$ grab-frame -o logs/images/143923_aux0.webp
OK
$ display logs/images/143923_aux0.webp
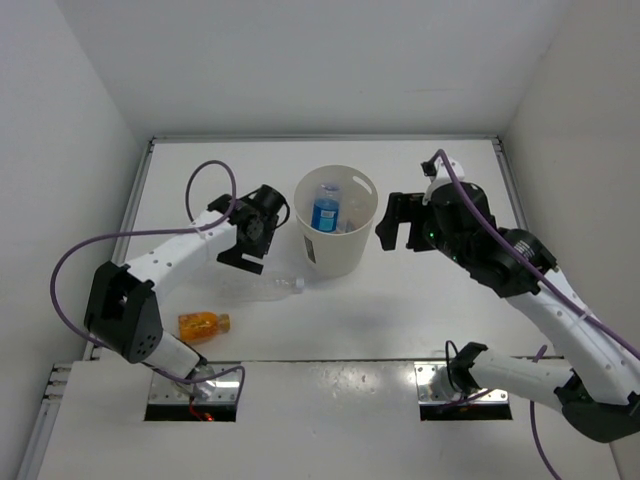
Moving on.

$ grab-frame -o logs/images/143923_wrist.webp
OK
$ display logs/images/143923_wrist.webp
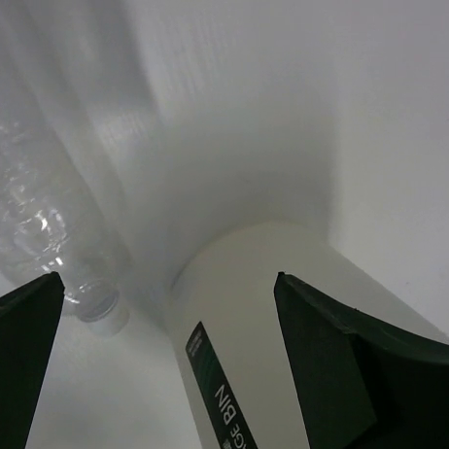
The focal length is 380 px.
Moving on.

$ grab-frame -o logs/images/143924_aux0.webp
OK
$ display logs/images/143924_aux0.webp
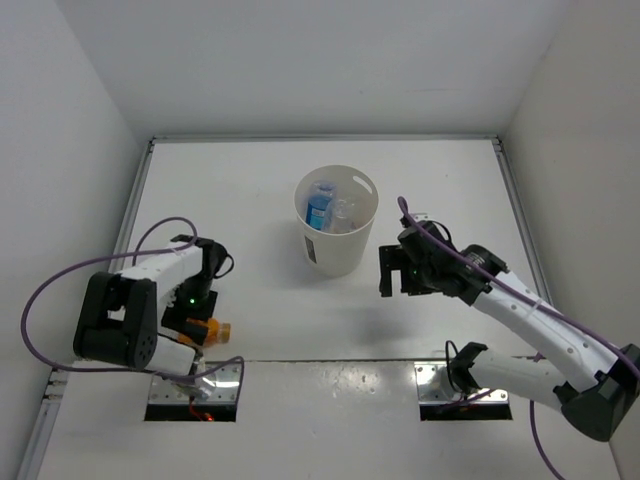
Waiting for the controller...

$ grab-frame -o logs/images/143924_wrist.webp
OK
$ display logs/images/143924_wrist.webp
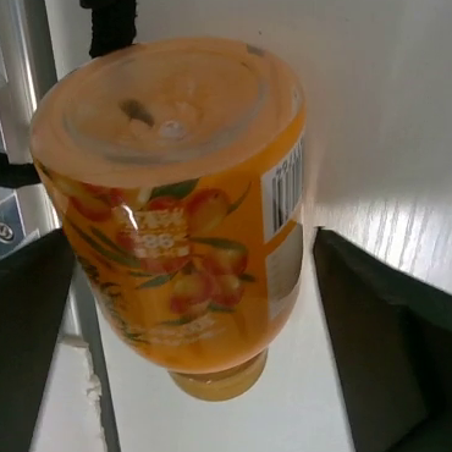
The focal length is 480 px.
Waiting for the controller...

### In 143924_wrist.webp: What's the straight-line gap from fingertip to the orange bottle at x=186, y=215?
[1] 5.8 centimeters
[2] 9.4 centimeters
[1]

